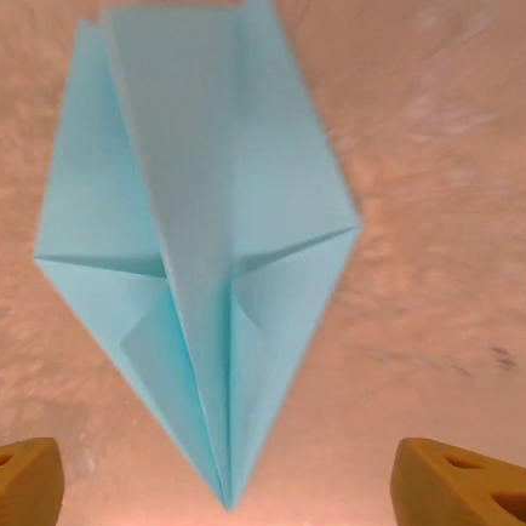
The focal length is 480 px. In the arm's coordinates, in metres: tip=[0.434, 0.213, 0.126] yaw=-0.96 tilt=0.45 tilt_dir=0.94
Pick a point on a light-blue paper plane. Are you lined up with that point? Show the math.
Light-blue paper plane: at (199, 227)
Where the gripper would land: (269, 360)
Offset right in the image ≈ -0.026 m
Offset up in the image ≈ 0.054 m
Image right, in the arm's axes = (cos(yaw), sin(yaw)) = (cos(-0.96), sin(-0.96)) = (0.574, -0.819)
Image up, in the arm's axes = (-sin(yaw), cos(yaw)) = (0.819, 0.574)
Move = offset right × image right + offset up × image up = -0.026 × (0.574, -0.819) + 0.054 × (0.819, 0.574) = (0.029, 0.052) m
Goal = tip + move = (0.434, 0.213) + (0.029, 0.052) = (0.463, 0.265) m
Distance to move = √(0.029² + 0.052²) = 0.060 m
Lined up (within 0.02 m)? 0.060 ≥ 0.02, so no
